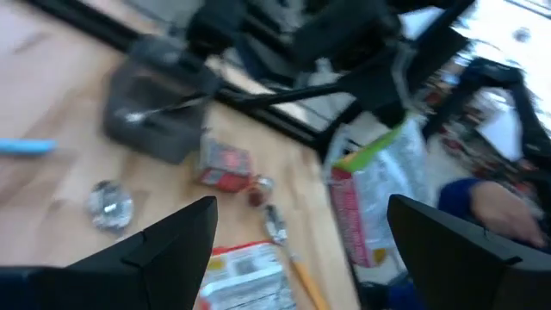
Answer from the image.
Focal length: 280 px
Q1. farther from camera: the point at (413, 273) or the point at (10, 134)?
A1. The point at (10, 134)

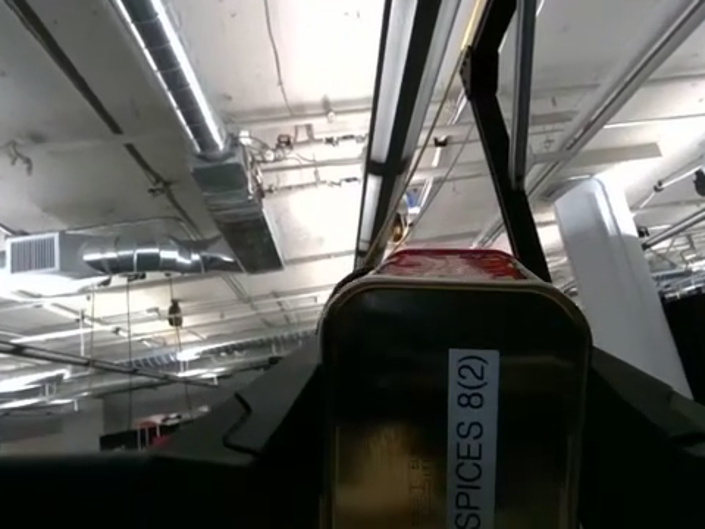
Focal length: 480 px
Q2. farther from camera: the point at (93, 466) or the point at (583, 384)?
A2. The point at (583, 384)

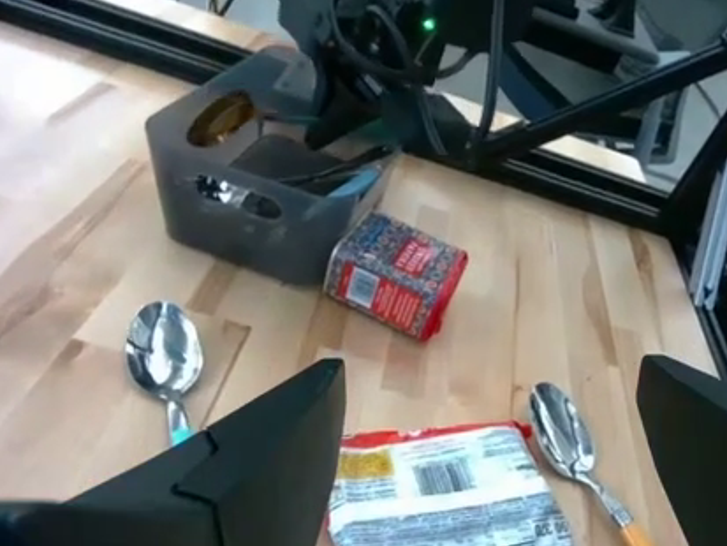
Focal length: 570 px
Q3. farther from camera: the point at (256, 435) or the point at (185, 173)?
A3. The point at (185, 173)

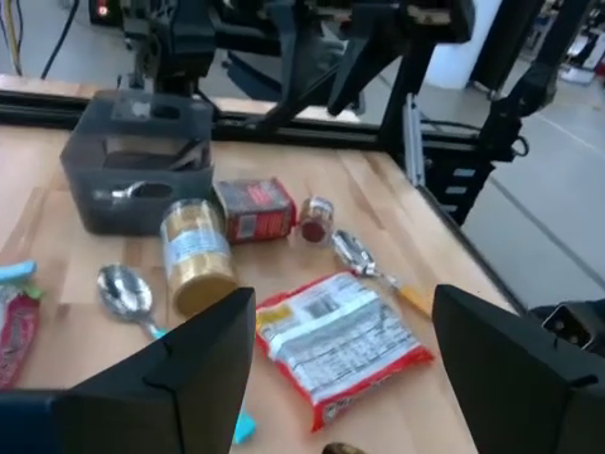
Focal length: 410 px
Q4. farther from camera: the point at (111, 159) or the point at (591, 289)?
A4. The point at (591, 289)

